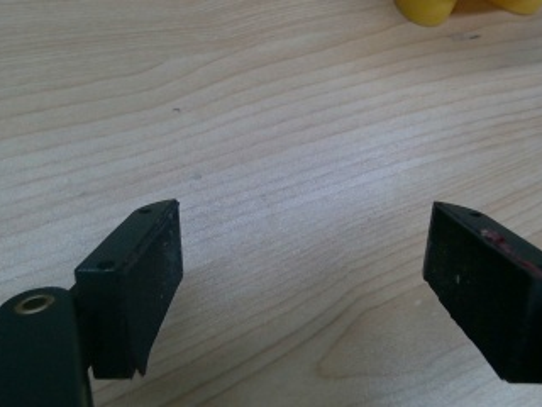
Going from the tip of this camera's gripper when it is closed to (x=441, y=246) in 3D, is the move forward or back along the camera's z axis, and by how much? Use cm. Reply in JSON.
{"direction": "back", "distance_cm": 1.9}

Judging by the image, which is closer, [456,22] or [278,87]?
[278,87]

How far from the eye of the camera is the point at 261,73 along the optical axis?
6.09 inches

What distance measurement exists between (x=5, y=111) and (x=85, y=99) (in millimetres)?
27

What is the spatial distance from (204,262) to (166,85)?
0.243ft

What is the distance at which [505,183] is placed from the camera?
0.15m

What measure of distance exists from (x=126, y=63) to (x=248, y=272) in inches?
3.88

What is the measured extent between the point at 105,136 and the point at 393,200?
0.11 metres

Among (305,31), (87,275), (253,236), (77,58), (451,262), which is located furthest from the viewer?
(305,31)

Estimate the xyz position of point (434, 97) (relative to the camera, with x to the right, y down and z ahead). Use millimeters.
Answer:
(73, -47, 163)

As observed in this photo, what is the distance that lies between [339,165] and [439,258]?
0.06 metres

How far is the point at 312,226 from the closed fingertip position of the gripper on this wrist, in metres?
0.02

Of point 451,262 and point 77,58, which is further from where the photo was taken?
point 77,58

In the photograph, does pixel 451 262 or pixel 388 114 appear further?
pixel 388 114

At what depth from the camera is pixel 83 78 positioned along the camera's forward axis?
0.462 ft

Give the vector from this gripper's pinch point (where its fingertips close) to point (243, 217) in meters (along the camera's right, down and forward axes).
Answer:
(-0.019, -0.002, 0.012)

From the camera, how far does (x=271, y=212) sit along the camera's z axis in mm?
127

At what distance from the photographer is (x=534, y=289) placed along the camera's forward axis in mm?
66

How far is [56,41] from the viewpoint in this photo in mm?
147

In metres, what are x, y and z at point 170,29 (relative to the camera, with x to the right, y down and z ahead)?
(-0.044, -0.076, 0.159)

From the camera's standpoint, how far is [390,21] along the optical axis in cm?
18.2

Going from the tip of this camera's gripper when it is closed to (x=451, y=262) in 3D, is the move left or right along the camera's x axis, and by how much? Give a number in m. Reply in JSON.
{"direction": "right", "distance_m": 0.035}

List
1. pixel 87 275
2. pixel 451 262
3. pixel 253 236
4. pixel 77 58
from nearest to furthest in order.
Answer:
1. pixel 87 275
2. pixel 451 262
3. pixel 253 236
4. pixel 77 58

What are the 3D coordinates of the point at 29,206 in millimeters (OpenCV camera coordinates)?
(-78, 1, 116)

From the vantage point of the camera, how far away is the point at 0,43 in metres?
0.14

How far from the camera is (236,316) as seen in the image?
0.11 m

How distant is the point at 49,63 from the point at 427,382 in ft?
0.57
